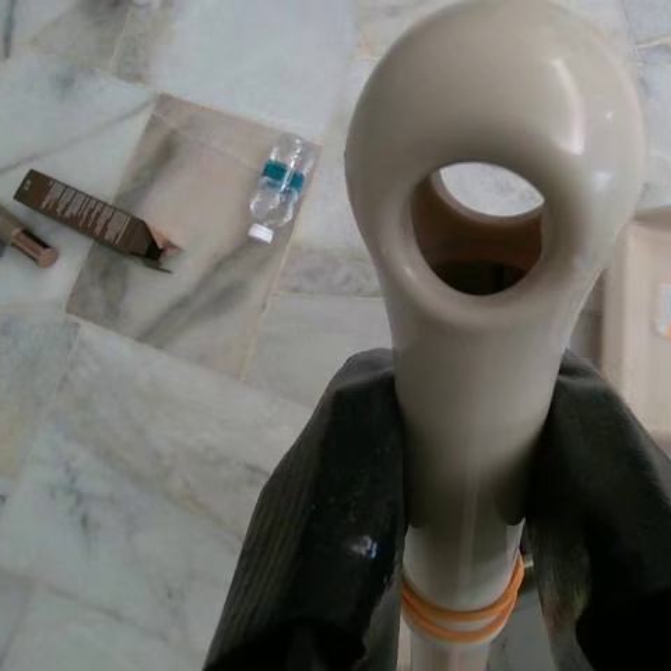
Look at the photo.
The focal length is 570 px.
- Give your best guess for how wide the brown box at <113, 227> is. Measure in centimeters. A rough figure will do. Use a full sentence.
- In reality, the brown box at <113, 227> is 4 cm wide.
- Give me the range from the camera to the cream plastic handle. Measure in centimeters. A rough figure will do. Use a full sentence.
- The estimated depth of the cream plastic handle from the camera is 7 cm.
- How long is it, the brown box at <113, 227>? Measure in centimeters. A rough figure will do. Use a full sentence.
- The real-world length of the brown box at <113, 227> comes to approximately 20 cm.
